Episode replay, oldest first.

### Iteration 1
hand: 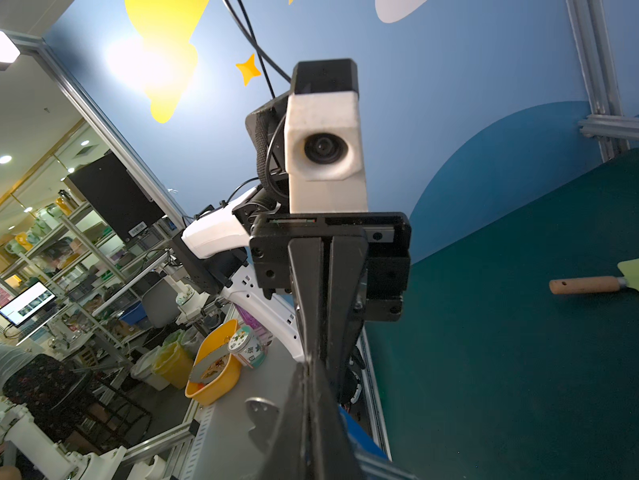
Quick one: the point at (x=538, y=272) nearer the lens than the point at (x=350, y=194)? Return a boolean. False
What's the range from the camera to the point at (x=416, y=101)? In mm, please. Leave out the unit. 633

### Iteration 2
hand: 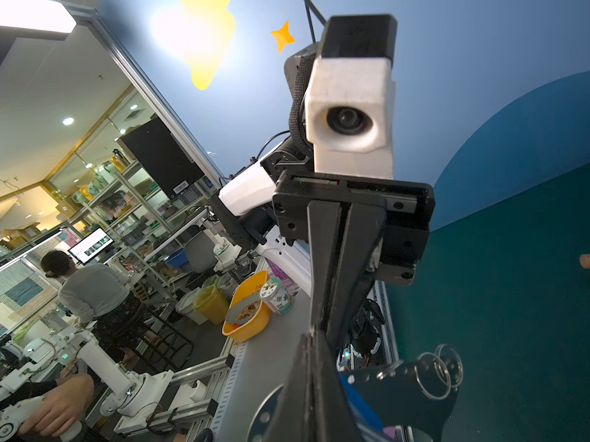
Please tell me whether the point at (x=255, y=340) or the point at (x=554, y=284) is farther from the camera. point at (x=255, y=340)
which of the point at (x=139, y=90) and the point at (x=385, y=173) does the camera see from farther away point at (x=139, y=90)
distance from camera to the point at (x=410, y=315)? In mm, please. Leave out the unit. 559

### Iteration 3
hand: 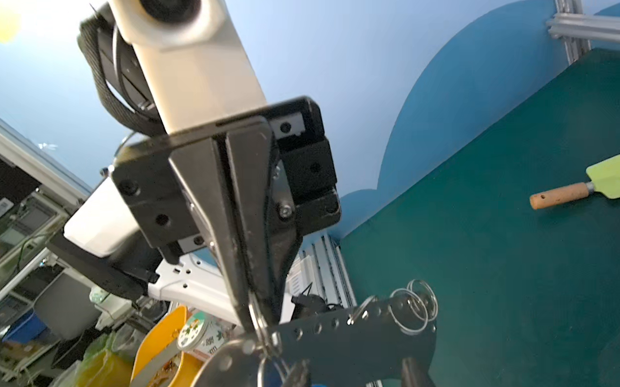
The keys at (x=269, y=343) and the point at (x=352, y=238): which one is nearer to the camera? keys at (x=269, y=343)
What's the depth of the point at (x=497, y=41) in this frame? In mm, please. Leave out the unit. 667
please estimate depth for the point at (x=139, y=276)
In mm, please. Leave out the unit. 439
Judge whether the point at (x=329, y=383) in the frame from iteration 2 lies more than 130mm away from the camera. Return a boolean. False
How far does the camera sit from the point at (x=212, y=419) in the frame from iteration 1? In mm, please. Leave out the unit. 743

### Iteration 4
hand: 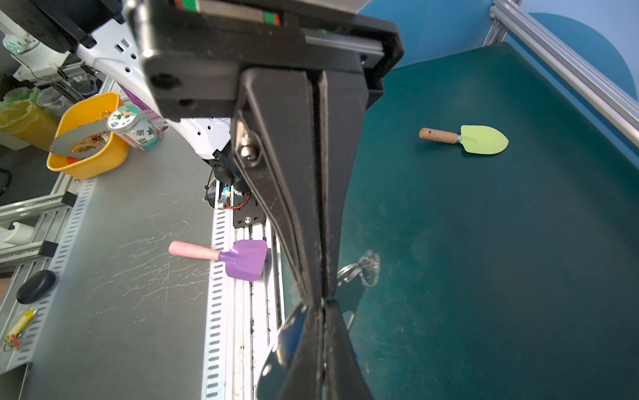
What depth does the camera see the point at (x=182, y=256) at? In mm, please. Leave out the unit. 445
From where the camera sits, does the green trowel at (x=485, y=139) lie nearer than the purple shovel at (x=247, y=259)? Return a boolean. False
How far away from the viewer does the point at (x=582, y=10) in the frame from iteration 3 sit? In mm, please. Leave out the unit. 630
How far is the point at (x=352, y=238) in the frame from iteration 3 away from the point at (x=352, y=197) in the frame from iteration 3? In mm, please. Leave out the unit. 95
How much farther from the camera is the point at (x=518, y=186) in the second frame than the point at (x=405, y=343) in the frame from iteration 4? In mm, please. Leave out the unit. 250
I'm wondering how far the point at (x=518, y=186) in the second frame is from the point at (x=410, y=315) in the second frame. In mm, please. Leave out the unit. 426
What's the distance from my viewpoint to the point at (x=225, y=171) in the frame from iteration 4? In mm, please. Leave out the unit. 401
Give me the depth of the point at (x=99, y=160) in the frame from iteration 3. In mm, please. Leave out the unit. 692
